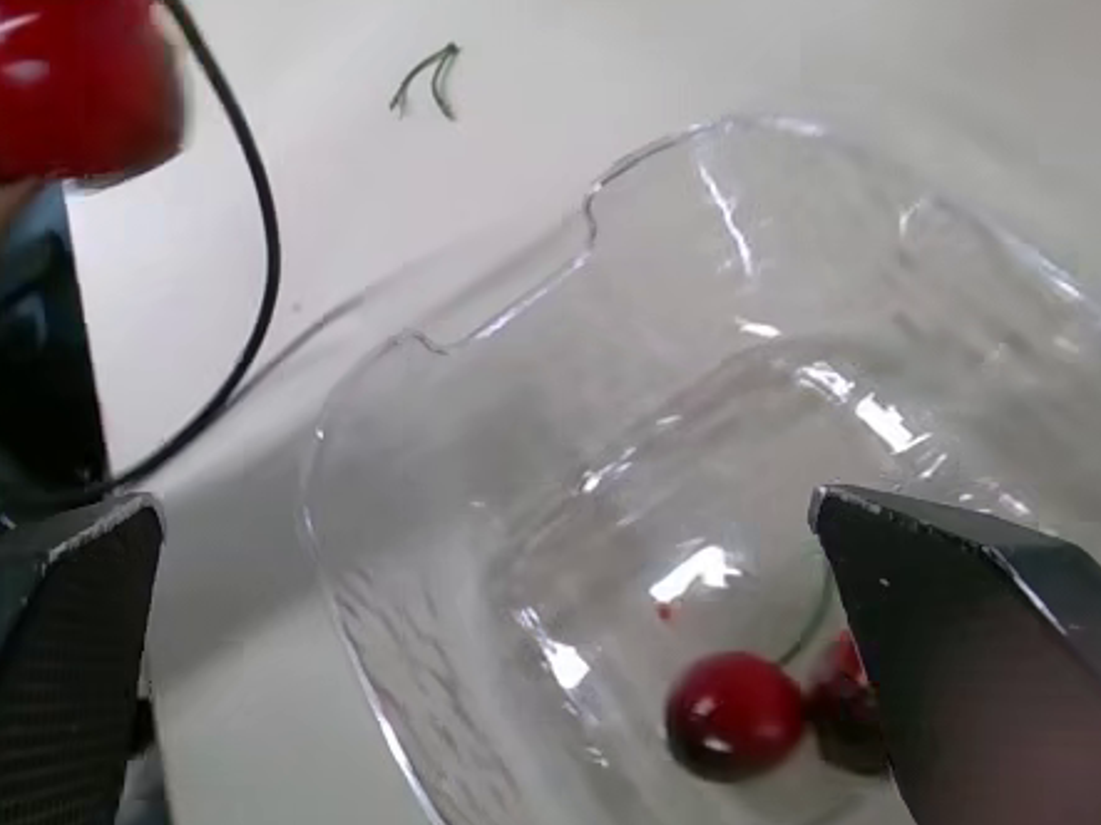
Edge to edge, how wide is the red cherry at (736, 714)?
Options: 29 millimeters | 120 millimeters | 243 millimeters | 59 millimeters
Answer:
29 millimeters
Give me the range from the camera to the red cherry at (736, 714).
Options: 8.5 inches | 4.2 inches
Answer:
8.5 inches
